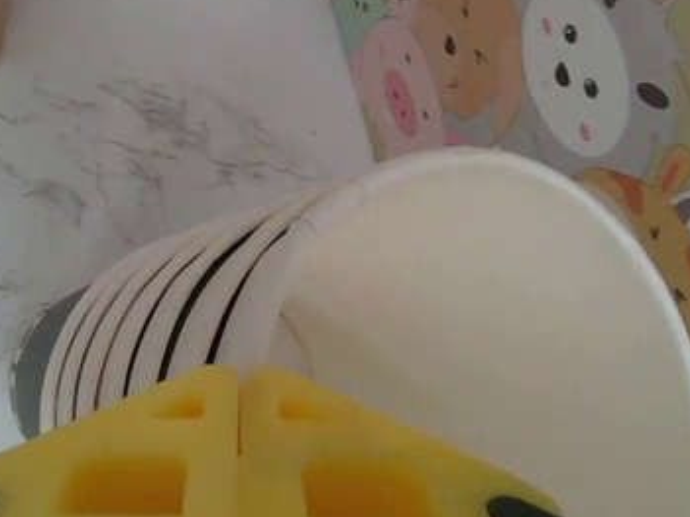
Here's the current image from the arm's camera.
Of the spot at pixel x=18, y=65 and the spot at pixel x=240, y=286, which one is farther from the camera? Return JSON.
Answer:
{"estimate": "spot at pixel x=18, y=65"}
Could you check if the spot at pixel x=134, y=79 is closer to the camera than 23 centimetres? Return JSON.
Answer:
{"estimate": false}
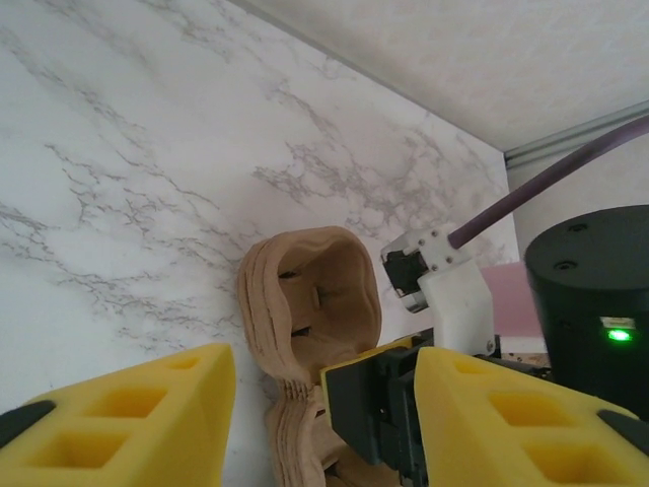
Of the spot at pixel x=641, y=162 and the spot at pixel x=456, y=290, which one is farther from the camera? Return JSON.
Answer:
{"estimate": "spot at pixel x=641, y=162"}
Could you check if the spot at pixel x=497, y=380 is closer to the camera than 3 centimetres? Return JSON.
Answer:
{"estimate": false}
